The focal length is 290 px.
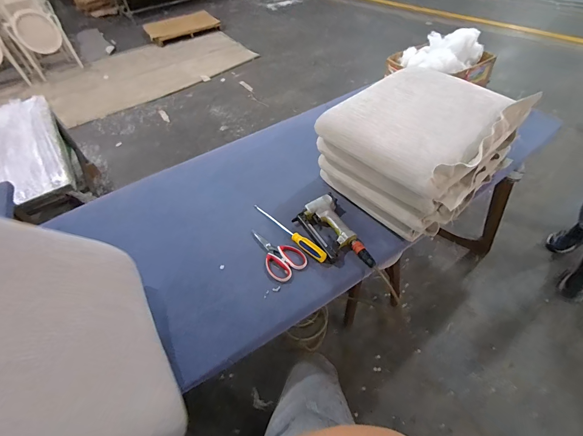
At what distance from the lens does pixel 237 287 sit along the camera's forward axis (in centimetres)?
72.0

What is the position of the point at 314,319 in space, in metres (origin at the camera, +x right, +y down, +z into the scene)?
(0.108, 0.480, 1.371)

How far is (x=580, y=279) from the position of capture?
1344mm

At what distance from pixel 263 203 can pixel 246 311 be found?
0.377 metres

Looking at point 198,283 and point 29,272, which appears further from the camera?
point 198,283

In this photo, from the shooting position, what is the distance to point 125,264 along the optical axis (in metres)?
0.631

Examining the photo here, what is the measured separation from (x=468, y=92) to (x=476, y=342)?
40.35 inches

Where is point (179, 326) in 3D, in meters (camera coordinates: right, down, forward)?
(-0.254, 0.246, 0.661)

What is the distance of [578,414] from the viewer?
3.284 feet

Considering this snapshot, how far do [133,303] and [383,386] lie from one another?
1.037m

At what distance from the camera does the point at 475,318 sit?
1266 mm

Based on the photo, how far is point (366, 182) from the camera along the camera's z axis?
2.419 feet

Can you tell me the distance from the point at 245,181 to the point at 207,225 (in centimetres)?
22.3

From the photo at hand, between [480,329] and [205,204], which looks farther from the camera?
[480,329]

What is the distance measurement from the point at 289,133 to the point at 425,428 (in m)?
1.222

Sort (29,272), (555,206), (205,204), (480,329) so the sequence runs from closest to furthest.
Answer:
(29,272), (205,204), (480,329), (555,206)

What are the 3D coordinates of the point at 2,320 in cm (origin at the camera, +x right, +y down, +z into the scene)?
(-39.1, 13.9, 39.8)

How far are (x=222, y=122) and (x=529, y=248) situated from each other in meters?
2.506

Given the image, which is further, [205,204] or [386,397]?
[386,397]

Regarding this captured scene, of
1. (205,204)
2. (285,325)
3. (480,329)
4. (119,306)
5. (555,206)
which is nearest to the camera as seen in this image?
(119,306)

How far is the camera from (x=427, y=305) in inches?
54.57

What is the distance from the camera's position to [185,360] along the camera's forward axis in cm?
60.7

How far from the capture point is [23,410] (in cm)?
35.0
